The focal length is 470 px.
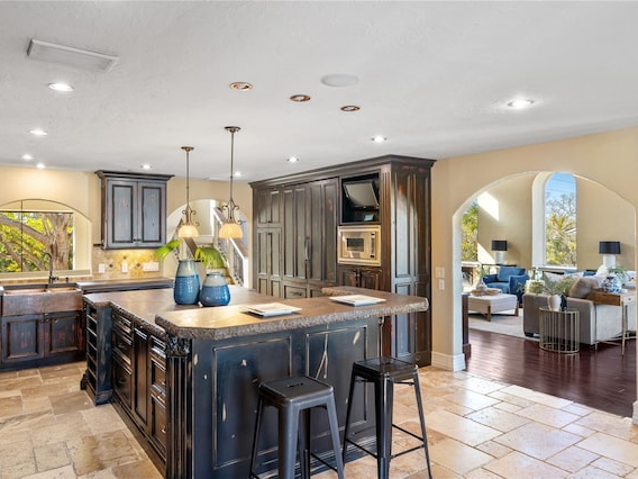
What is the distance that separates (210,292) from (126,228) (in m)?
3.26

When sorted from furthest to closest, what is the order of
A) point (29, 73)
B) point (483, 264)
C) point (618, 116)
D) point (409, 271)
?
1. point (483, 264)
2. point (409, 271)
3. point (618, 116)
4. point (29, 73)

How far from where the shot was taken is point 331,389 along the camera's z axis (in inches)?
99.3

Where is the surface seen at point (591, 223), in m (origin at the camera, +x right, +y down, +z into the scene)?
(5.87, -0.35, 10.29)

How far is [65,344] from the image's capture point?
5510mm

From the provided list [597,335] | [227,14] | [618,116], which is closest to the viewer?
[227,14]

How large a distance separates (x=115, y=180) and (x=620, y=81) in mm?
5555

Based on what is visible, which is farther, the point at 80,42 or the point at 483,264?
the point at 483,264

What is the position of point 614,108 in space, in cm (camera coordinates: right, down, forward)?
(202, -90, 327)

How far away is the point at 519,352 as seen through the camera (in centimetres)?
614

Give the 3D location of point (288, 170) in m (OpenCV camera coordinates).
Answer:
(-0.41, -0.91, 6.24)

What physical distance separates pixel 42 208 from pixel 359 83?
5.13 metres

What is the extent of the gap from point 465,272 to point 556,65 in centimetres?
995

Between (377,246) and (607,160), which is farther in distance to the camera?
(377,246)

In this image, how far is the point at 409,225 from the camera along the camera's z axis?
533 cm

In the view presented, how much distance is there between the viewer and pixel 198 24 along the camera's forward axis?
1927mm

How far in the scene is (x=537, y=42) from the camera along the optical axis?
214cm

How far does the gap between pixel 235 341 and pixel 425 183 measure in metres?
3.49

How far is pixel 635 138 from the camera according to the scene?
3.81 m

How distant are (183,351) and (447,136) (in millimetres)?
2871

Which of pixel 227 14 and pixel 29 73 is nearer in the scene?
pixel 227 14

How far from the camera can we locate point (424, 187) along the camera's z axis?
5470 mm

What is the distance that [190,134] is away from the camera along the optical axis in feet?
13.1
